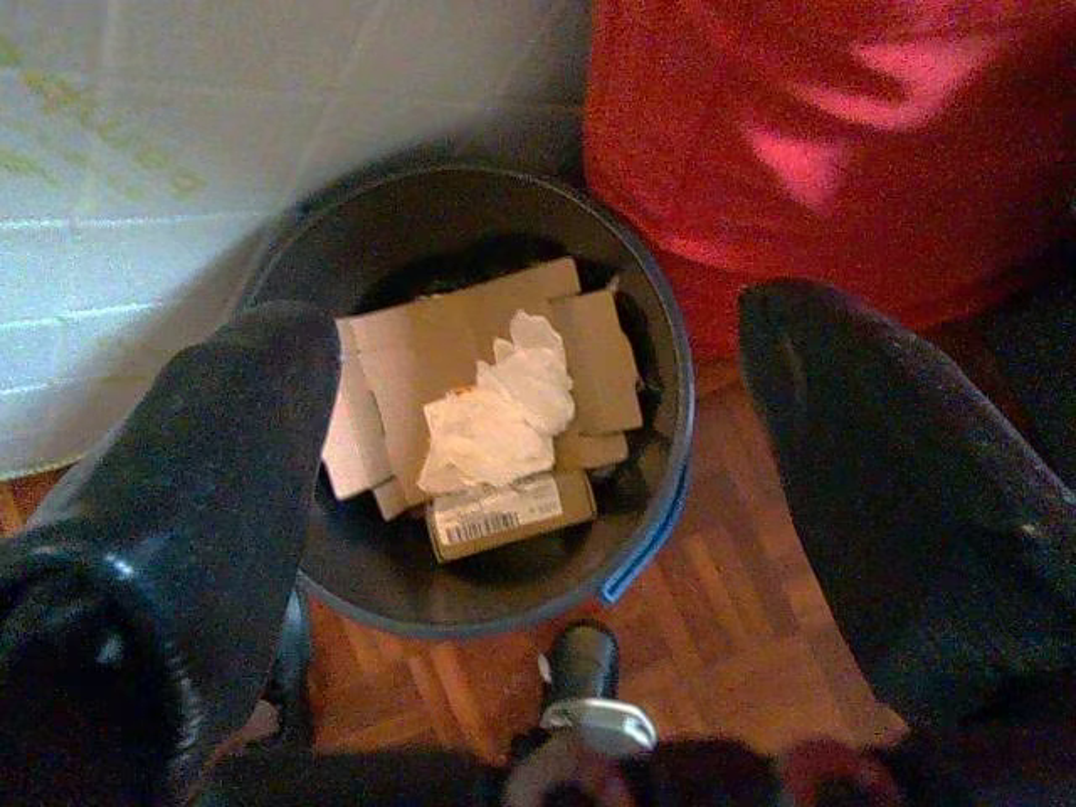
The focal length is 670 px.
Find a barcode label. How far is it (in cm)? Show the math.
Position in the image: (464, 516)
Endpoints: (434, 524), (559, 496)
Size in pixels = sqrt((559 - 434)^2 + (524 - 496)^2) = 128 px
Physical size: about 9.6 cm
Depth = focal length * physical size / size in pixels = 670 * 9.6 / 128 = 50.2 cm
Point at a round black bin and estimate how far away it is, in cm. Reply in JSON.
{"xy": [367, 579], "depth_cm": 45.3}
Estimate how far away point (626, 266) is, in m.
0.409
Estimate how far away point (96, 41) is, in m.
0.246
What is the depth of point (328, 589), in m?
0.422
